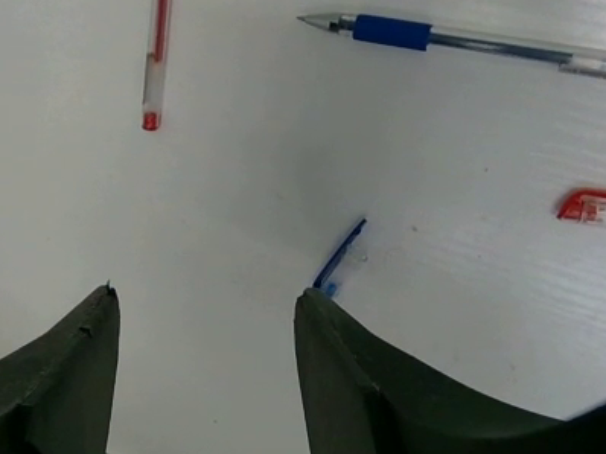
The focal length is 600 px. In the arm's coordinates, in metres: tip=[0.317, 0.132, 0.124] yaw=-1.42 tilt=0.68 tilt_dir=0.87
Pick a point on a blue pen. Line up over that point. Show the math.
Blue pen: pixel (370, 29)
Where the gripper would land: (358, 161)
Offset right in the image ≈ 0.002 m
Offset up in the image ≈ 0.056 m
Image right, in the arm's axes = (cos(yaw), sin(yaw)) = (cos(-1.42), sin(-1.42)) = (0.150, -0.989)
Image up, in the arm's axes = (-sin(yaw), cos(yaw)) = (0.989, 0.150)
Move = offset right × image right + offset up × image up = 0.002 × (0.150, -0.989) + 0.056 × (0.989, 0.150) = (0.056, 0.006) m
Goal = tip + move = (0.317, 0.132) + (0.056, 0.006) = (0.373, 0.138) m
Distance to move = √(0.056² + 0.006²) = 0.056 m
Already lined up (within 0.02 m)? 0.056 ≥ 0.02, so no
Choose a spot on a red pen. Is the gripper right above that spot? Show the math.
Red pen: pixel (154, 110)
Where the gripper would land: (358, 161)
Offset right in the image ≈ -0.104 m
Offset up in the image ≈ 0.014 m
Image right, in the arm's axes = (cos(yaw), sin(yaw)) = (cos(-1.42), sin(-1.42)) = (0.150, -0.989)
Image up, in the arm's axes = (-sin(yaw), cos(yaw)) = (0.989, 0.150)
Move = offset right × image right + offset up × image up = -0.104 × (0.150, -0.989) + 0.014 × (0.989, 0.150) = (-0.002, 0.105) m
Goal = tip + move = (0.317, 0.132) + (-0.002, 0.105) = (0.315, 0.237) m
Distance to move = √((-0.002)² + 0.105²) = 0.105 m
Lined up (within 0.02 m)? 0.105 ≥ 0.02, so no
